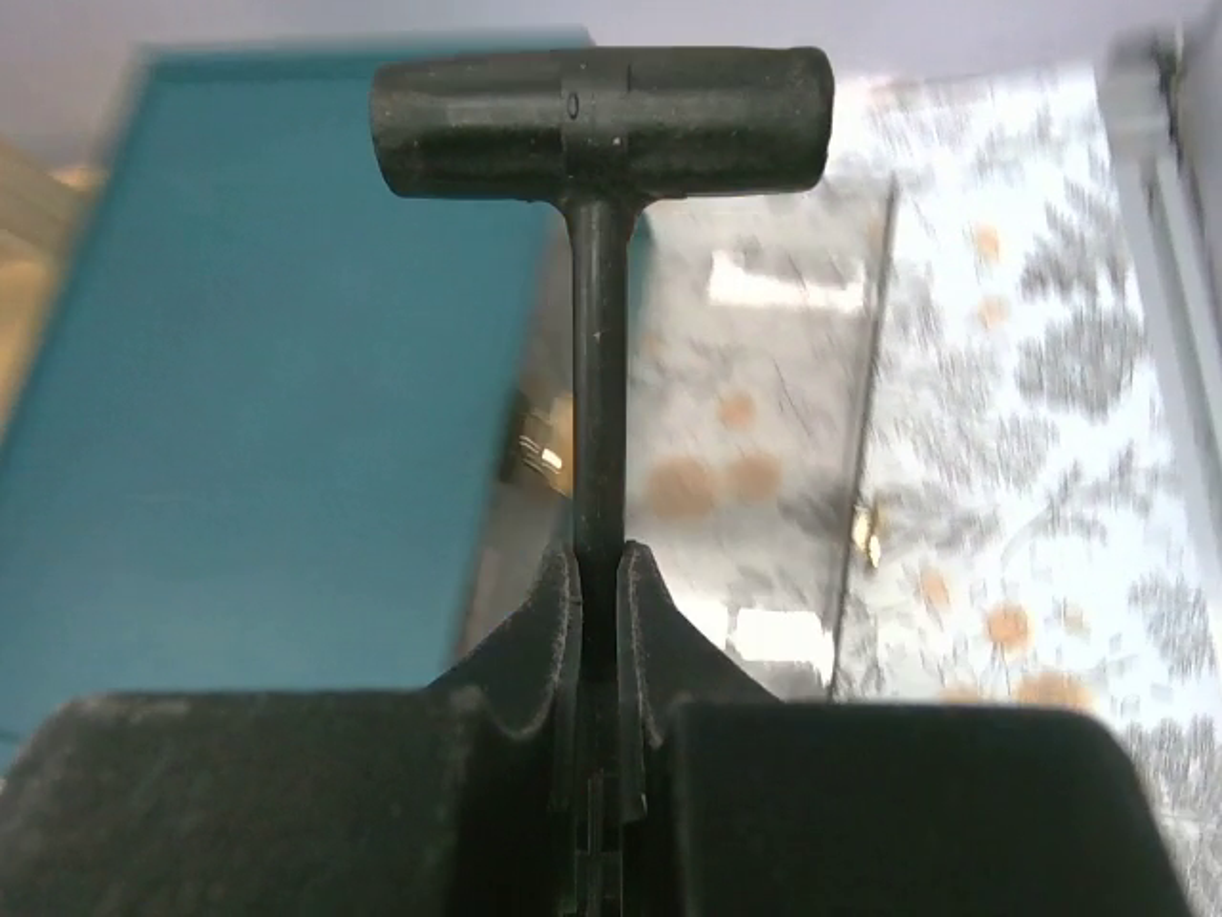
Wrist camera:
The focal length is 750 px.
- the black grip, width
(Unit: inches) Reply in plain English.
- 0.9 inches wide.
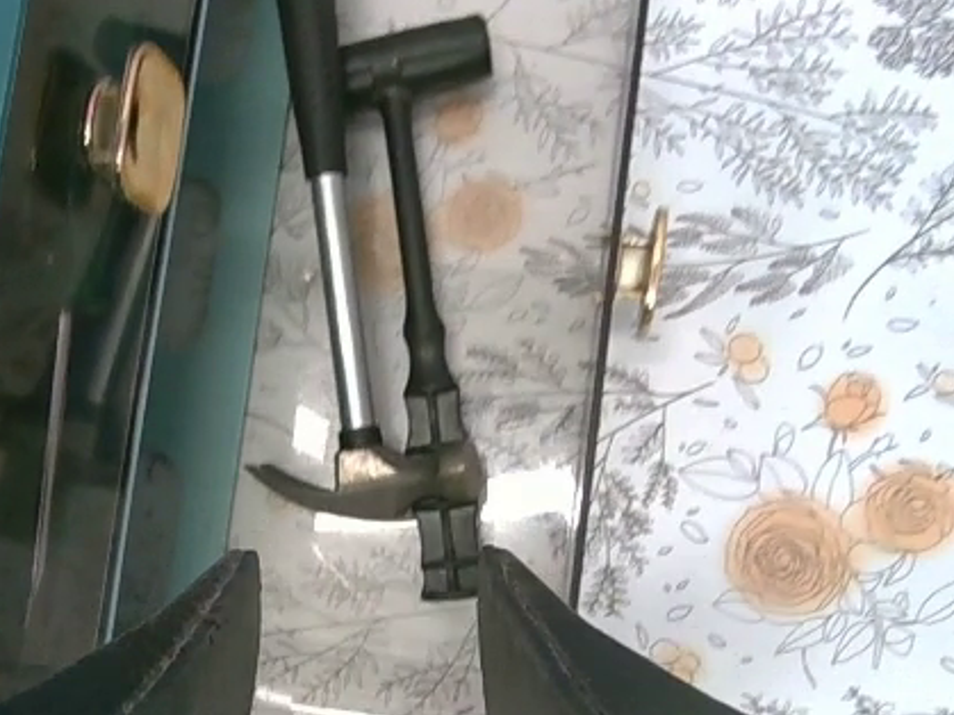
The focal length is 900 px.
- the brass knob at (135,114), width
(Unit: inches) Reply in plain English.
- 1.0 inches wide.
